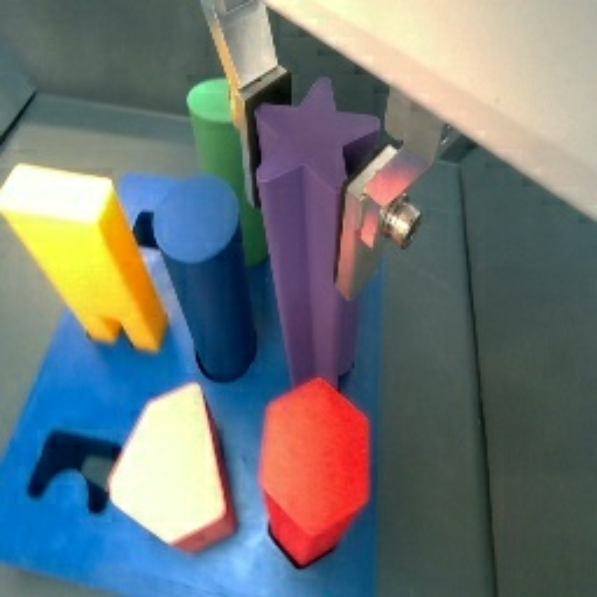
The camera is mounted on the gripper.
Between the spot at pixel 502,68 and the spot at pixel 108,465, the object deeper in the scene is the spot at pixel 108,465.
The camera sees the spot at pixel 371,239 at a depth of 10.7 cm.
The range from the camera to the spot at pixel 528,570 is 22.4 cm.
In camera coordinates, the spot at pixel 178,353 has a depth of 25.1 cm.
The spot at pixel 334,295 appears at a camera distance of 14.0 cm.
